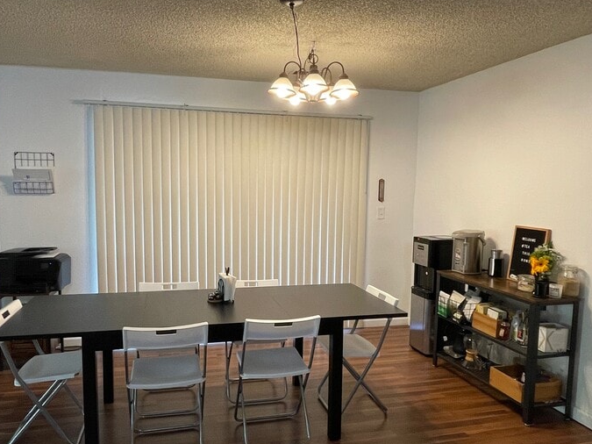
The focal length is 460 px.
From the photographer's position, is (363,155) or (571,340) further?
(363,155)

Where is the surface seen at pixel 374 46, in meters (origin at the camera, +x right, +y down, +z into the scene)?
(0.59, -1.32, 3.50)

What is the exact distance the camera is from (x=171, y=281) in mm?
4600

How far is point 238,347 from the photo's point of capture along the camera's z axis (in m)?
3.61

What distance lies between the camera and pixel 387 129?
5153 millimetres

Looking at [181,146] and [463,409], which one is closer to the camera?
[463,409]

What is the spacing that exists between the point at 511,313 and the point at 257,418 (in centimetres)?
204

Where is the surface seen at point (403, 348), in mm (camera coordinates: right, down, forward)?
(1081, 1274, 4580)

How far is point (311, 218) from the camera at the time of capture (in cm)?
497

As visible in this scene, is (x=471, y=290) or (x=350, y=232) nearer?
(x=471, y=290)

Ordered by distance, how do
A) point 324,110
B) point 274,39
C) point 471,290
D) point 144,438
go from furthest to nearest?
point 324,110
point 471,290
point 274,39
point 144,438

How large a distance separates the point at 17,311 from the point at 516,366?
352 cm

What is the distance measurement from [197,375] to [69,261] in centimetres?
223

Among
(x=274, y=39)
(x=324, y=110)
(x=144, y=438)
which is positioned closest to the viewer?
(x=144, y=438)

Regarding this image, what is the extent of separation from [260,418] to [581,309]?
7.56ft

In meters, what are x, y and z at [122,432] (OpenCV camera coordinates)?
(-1.12, 1.35, 2.84)

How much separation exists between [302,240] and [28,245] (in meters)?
2.72

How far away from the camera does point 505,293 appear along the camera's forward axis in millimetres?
3274

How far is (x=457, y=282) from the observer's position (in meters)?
4.16

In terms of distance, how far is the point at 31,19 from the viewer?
9.50 feet

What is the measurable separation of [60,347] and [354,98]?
3816mm

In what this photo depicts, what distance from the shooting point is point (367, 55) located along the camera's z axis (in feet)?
12.3

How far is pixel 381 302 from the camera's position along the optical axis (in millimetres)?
3067
